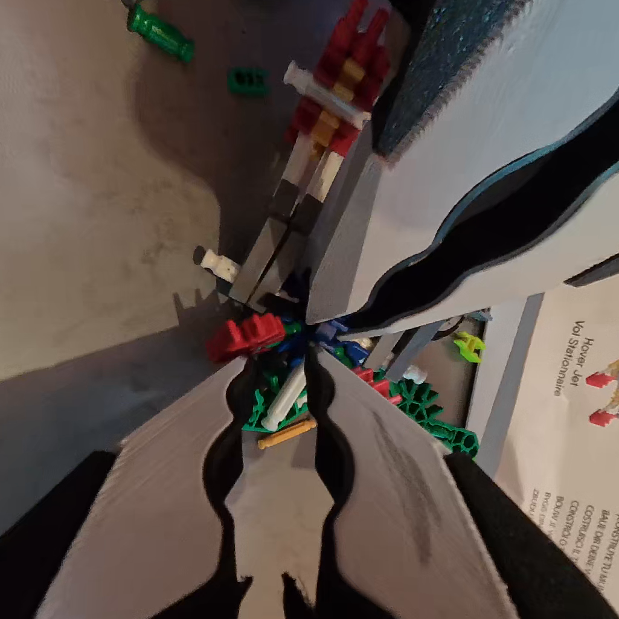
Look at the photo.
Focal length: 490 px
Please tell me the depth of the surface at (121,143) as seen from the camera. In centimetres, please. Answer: 14.7 cm.
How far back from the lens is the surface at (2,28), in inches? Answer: 5.1 in.
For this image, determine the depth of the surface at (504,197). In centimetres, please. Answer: 12.9 cm.
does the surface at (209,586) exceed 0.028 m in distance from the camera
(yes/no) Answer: Yes.
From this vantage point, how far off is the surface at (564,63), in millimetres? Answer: 89 mm.
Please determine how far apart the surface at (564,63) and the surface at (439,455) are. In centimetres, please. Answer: 6.7 cm.
